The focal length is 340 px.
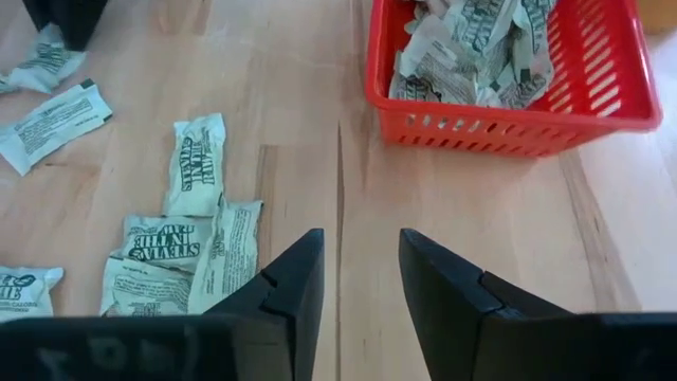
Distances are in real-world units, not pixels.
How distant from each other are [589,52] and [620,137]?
0.183ft

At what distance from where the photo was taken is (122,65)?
21.4cm

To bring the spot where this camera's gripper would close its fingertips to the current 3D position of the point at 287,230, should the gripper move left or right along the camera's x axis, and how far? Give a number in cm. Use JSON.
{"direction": "left", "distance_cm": 3.5}

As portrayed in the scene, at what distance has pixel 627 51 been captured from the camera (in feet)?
0.477

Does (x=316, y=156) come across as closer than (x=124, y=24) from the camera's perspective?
Yes

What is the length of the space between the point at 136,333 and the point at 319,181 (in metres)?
0.150

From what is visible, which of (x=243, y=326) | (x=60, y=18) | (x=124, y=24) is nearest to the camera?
(x=243, y=326)

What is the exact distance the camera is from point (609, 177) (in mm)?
180

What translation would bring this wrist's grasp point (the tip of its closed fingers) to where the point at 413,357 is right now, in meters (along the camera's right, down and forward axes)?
(0.024, 0.056, 0.043)

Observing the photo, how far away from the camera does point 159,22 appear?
0.226 meters

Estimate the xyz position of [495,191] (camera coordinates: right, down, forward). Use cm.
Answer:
(8.3, 0.1, 17.9)

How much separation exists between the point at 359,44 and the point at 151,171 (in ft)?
0.471

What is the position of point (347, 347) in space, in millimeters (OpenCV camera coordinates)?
(5, 71, 154)

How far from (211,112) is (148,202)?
0.061 m

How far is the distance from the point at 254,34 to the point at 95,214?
0.141 m

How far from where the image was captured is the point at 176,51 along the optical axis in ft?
0.712

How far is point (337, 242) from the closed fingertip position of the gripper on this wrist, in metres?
0.063

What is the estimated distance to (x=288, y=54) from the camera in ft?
0.702

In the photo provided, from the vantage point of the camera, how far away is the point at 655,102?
0.130 m

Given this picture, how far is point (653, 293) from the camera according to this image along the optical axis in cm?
15.9

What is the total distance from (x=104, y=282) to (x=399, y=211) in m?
0.143

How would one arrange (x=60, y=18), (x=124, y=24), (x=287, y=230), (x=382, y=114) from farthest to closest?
(x=124, y=24) > (x=60, y=18) > (x=287, y=230) > (x=382, y=114)

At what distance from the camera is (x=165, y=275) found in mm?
159

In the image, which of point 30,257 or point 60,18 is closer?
point 30,257

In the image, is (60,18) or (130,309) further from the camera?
(60,18)

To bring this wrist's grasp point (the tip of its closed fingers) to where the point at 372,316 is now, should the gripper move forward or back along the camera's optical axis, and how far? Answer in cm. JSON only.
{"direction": "forward", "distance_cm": 4.9}

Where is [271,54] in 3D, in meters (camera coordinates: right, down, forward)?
(-0.040, -0.084, 0.214)
